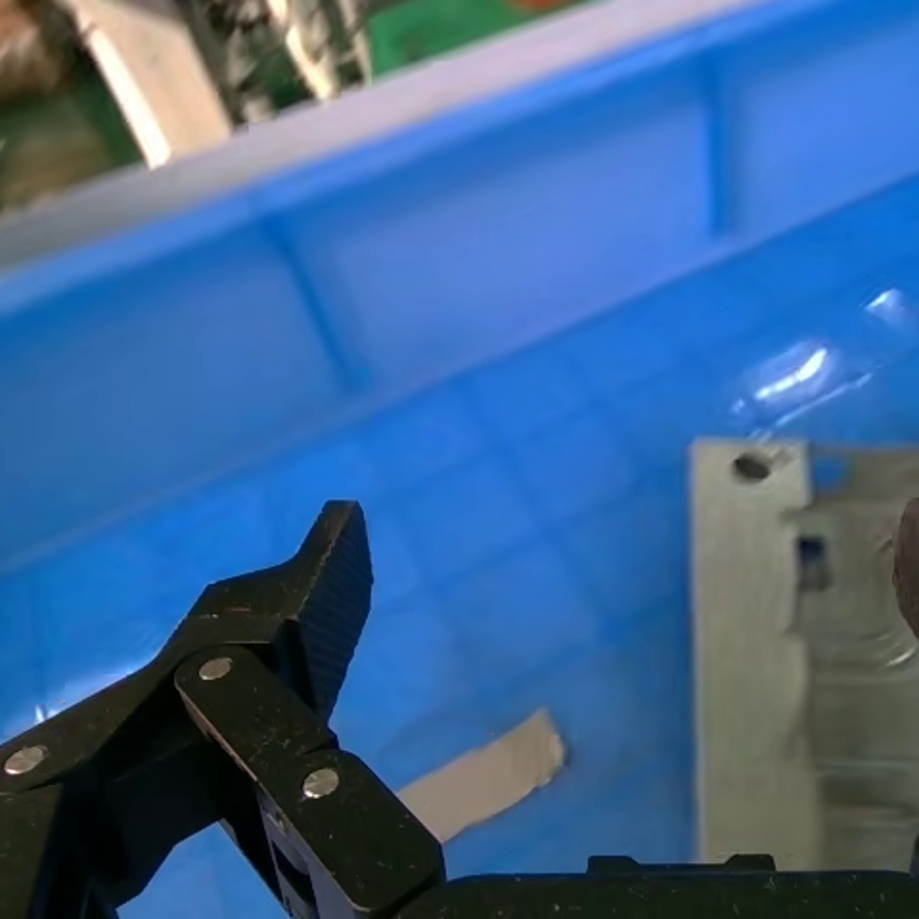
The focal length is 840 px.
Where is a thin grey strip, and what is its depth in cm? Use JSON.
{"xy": [477, 774], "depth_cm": 21.5}
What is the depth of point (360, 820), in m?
0.082
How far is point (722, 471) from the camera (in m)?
0.248
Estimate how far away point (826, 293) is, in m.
0.307
